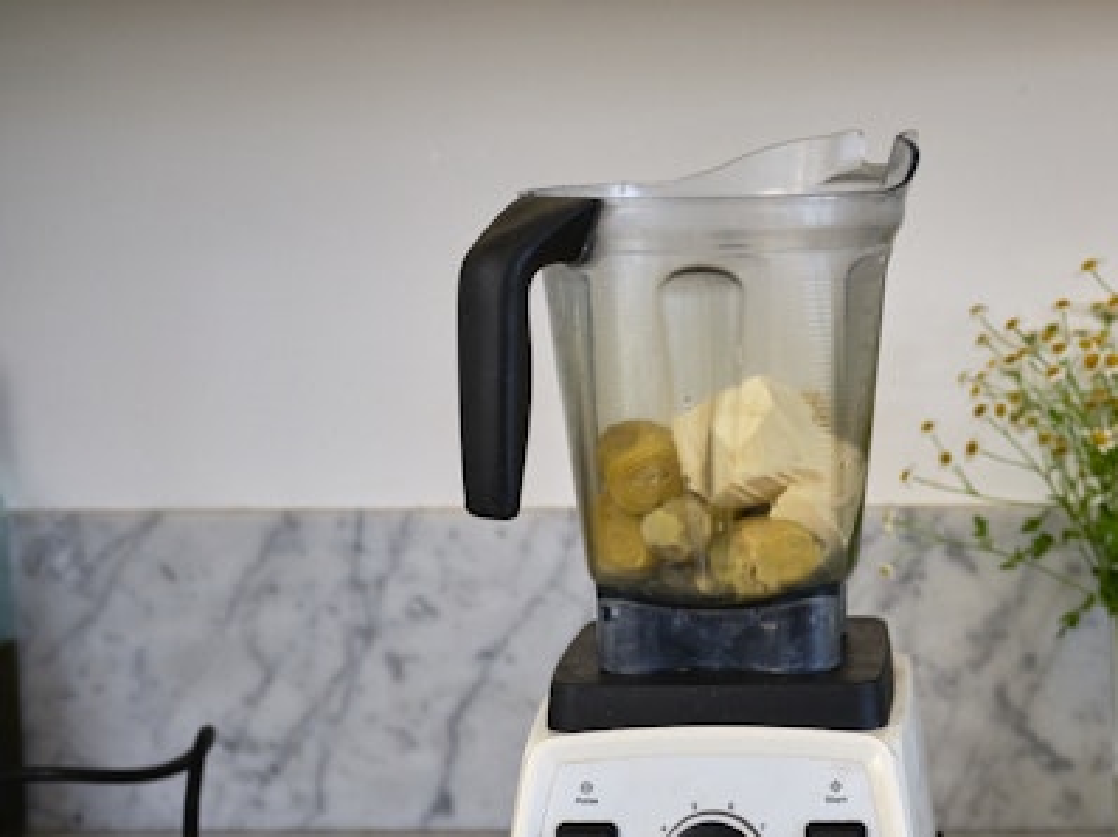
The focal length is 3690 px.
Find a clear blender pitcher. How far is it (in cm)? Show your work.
Location: (698, 391)
Endpoints: (698, 667), (703, 172)
Apparent size = sqrt((703 - 698)**2 + (667 - 172)**2) = 495 px
Real size ~ 22.8 cm
Distance = focal length * real size / apparent size = 3690 * 22.8 / 495 = 170.0 cm
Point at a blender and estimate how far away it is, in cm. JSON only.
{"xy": [712, 647], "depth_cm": 169.0}
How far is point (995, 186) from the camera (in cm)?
207.1
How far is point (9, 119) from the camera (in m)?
2.096
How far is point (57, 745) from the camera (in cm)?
214.1
